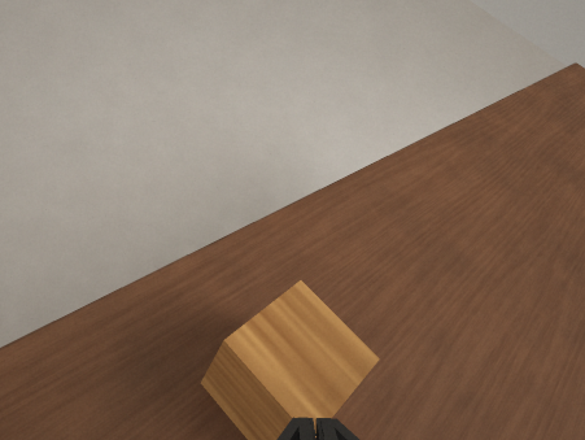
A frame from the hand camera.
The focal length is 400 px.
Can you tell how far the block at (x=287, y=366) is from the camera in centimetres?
13.5 cm
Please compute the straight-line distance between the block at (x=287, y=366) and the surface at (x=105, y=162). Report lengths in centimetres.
112.7 cm
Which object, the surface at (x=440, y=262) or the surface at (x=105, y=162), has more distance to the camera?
the surface at (x=105, y=162)
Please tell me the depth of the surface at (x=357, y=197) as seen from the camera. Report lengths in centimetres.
28.1 cm
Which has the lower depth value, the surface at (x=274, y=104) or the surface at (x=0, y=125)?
the surface at (x=0, y=125)
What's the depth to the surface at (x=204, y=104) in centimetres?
145.4 cm
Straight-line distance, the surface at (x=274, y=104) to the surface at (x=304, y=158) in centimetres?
31.1 cm
